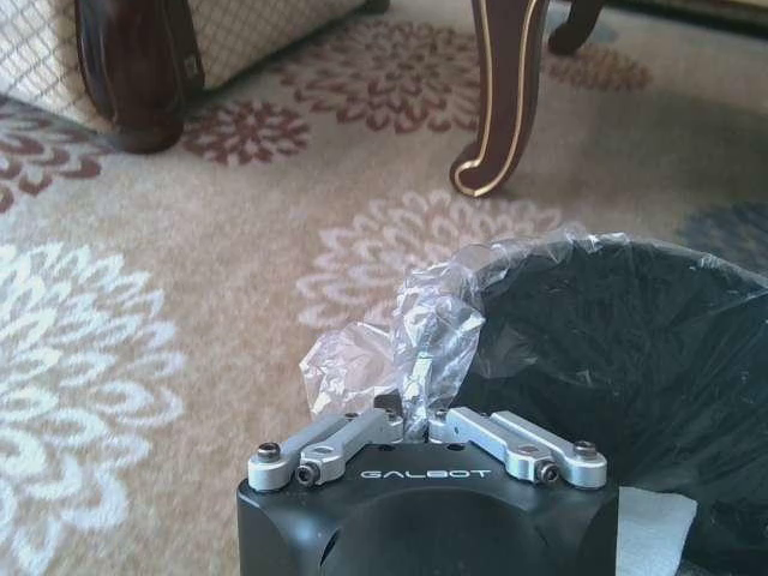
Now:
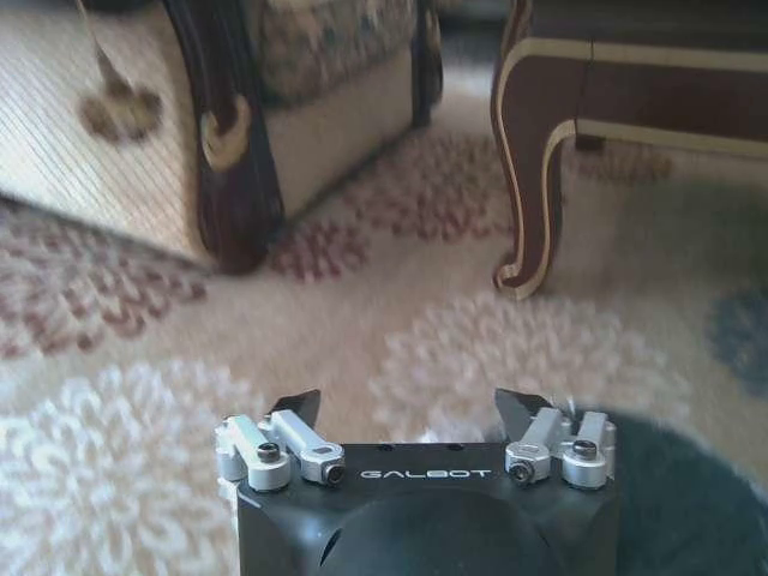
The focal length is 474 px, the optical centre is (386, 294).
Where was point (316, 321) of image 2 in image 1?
[237, 209]
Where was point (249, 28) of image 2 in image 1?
out of view
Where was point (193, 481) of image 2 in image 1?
[62, 388]
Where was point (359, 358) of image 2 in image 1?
[286, 253]
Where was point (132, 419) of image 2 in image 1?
out of view
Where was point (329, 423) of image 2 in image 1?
[244, 323]
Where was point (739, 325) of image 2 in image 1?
[711, 241]
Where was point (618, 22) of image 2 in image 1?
out of view
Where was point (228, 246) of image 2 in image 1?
[127, 110]
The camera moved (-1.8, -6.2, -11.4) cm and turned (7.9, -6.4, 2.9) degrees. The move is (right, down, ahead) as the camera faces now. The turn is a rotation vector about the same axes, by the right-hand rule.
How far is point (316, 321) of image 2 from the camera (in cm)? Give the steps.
Same point in image 1: (237, 209)
Lens distortion: small
Without the rotation = (237, 209) rotated by (-7.9, 6.4, -2.9) degrees = (293, 283)
Disparity in y = 283 − 321 = -38 px
Pixels from centre = 283 − 294 = -11 px
Depth = (focal length × move down − pixels from centre × move ahead) ÷ disparity = (474 × (-6.2) − (-11) × (-11.4)) ÷ (-38) = (-2938.8 − 125.4) ÷ (-38) = -3064.2 ÷ (-38) = 80.6 cm
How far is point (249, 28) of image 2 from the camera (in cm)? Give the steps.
Same point in image 1: out of view, so can't triangulate
Depth by eye ≈ 71.4 cm
